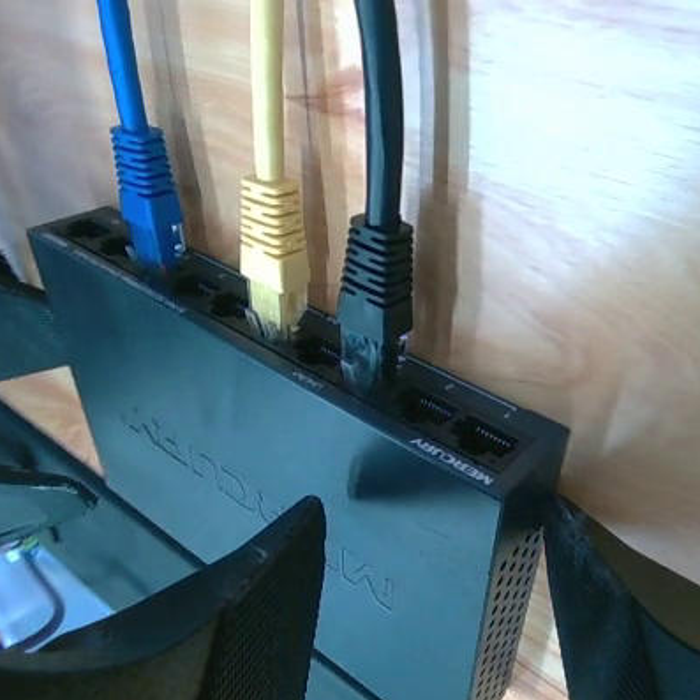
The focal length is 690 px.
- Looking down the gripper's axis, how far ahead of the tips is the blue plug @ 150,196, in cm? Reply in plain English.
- Projected onto the approach axis, the distance from the fingertips to the blue plug @ 150,196 comes to 6.1 centimeters.
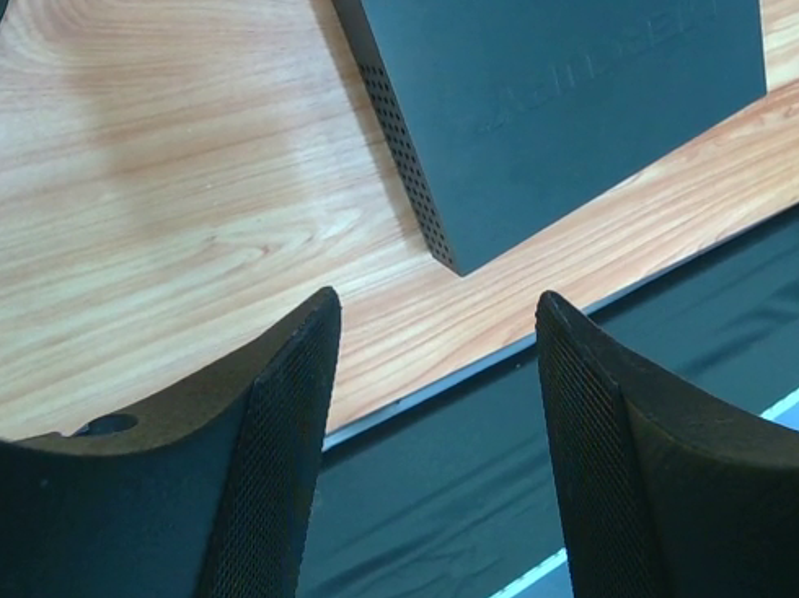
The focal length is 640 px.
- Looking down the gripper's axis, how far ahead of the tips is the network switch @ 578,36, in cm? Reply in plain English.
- Projected onto the approach axis, the distance from the fingertips to the network switch @ 578,36 comes to 10.5 centimeters.
